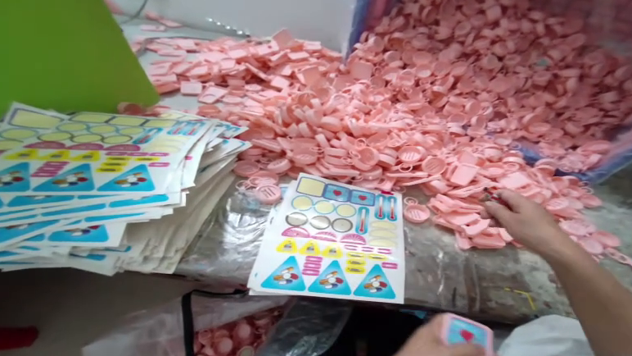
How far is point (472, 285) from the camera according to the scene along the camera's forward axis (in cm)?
35.2

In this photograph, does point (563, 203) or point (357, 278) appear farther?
point (563, 203)

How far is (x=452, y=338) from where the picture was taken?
0.807ft

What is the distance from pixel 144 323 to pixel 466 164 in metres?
0.719

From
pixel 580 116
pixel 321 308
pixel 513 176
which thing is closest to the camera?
pixel 321 308

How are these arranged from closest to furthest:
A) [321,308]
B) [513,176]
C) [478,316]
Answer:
[478,316] → [321,308] → [513,176]

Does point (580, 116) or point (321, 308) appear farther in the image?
point (580, 116)

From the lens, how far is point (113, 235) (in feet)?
1.107

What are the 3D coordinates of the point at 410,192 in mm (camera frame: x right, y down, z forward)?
(205, 42, 536)

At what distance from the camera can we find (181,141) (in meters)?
0.473

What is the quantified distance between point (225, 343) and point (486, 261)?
676 millimetres

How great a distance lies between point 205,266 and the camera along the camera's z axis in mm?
392

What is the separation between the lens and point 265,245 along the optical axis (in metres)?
0.413

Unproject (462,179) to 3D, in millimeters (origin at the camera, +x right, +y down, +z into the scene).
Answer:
(296, 3, 487)

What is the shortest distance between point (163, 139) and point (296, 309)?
0.443 metres

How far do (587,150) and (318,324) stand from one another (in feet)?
2.843

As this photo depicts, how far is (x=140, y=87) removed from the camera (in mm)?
675

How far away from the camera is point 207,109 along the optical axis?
718mm

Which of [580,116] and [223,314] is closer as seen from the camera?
[223,314]

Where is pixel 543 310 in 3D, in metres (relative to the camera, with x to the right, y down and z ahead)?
(0.354, 0.271, 0.321)

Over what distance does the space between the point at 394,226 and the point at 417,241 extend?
5.4 cm

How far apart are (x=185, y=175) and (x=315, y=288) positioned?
27.5 cm

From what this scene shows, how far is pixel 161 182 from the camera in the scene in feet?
1.249
